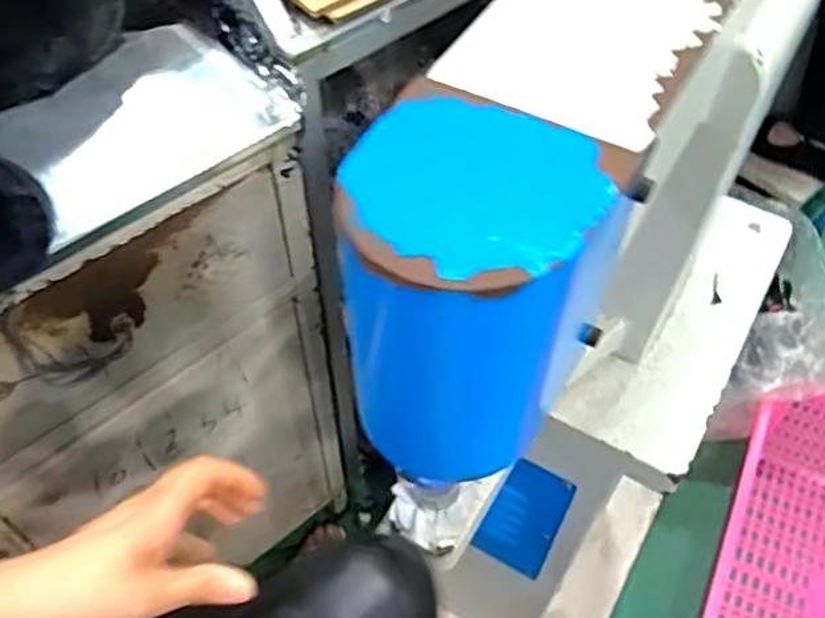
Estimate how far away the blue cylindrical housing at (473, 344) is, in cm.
31.8
